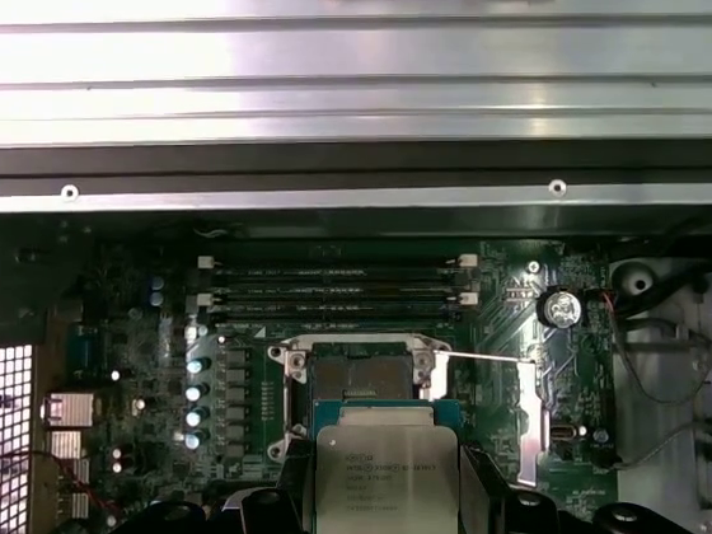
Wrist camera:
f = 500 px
the thin locking lever at (465, 355) depth value: 281 mm
pixel (448, 111) camera range: 316 mm
camera-to-cpu at (387, 485) distance: 148 mm
3D distance between the cpu at (387, 485) and pixel (640, 398): 215 mm
measured depth of pixel (640, 398): 293 mm
pixel (394, 23) to pixel (238, 196) depth separation: 179 mm
